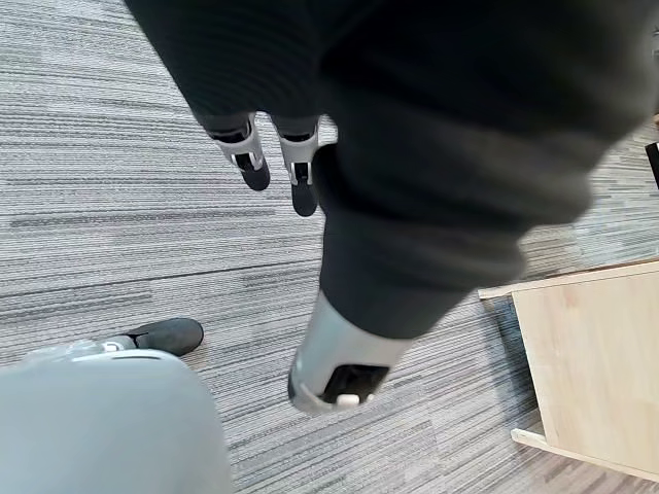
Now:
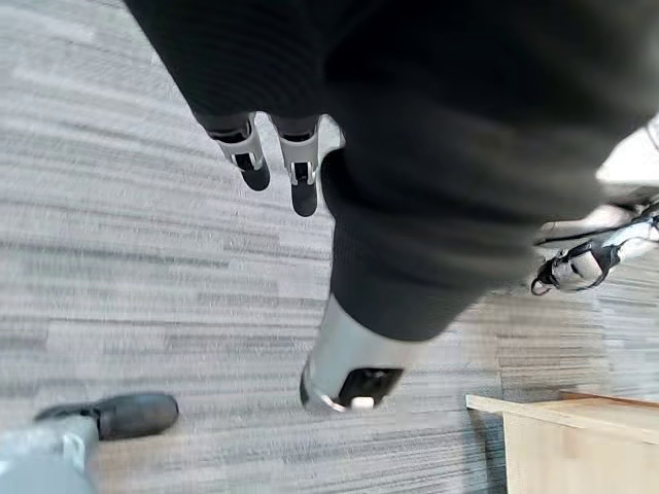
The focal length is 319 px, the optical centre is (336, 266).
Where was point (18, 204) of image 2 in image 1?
[87, 182]
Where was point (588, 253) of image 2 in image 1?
hidden
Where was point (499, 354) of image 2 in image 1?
hidden
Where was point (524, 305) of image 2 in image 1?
hidden
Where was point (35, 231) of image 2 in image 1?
[110, 204]
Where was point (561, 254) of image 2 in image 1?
hidden
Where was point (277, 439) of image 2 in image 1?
hidden
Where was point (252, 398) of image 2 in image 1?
hidden
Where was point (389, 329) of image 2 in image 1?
on the gripper
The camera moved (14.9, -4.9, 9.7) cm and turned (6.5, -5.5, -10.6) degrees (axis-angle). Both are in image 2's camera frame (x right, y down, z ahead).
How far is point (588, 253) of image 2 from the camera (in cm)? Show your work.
In image 1: hidden, so can't triangulate
Estimated depth ≈ 56.4 cm
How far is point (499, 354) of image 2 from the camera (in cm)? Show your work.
In image 1: hidden, so can't triangulate
Estimated depth ≈ 75.7 cm
